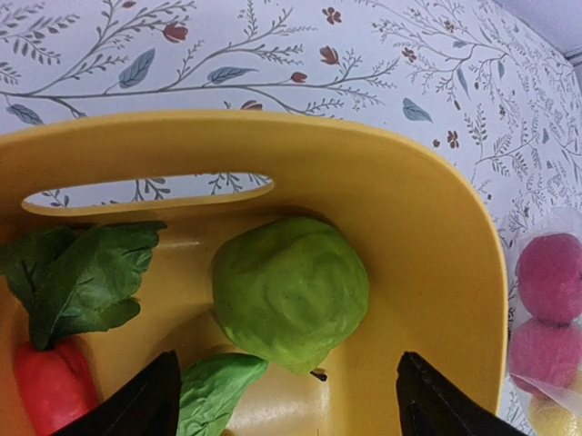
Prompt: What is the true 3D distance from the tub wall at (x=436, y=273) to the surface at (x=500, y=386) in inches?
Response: ~2.0 in

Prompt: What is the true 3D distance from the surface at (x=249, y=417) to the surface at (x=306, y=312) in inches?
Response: ~4.3 in

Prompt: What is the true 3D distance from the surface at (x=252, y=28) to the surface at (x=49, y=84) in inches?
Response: ~5.3 in

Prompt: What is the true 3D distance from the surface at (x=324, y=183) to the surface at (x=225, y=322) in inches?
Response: ~2.7 in

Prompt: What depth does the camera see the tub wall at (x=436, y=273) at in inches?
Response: ~4.1 in

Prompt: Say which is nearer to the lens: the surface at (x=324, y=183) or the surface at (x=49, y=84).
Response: the surface at (x=324, y=183)

